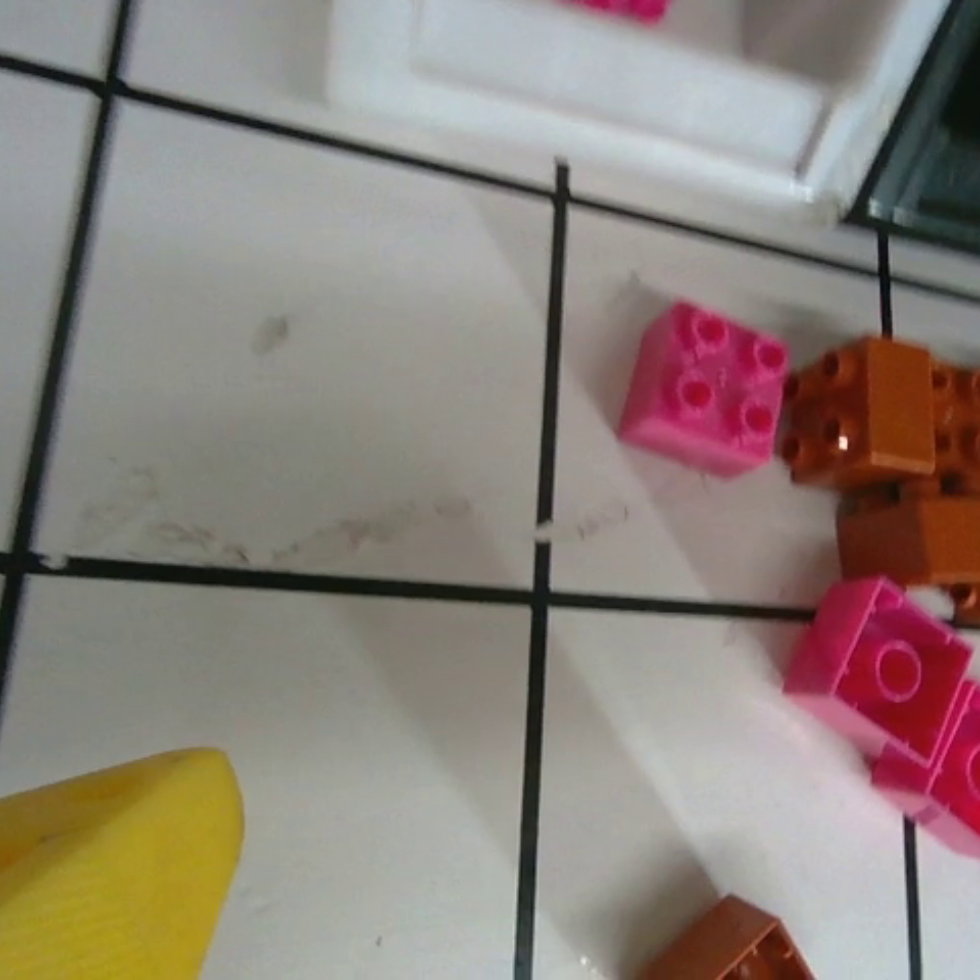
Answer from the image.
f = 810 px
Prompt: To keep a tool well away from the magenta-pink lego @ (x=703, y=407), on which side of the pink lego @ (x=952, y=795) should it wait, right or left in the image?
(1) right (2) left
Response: (1) right

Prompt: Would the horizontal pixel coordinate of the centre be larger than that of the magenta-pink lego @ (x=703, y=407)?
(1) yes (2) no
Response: (2) no

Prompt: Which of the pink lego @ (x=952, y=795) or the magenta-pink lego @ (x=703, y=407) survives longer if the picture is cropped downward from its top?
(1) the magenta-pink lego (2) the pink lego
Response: (2) the pink lego

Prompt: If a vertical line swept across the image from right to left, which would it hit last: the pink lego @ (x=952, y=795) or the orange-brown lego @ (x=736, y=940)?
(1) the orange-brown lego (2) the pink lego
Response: (1) the orange-brown lego

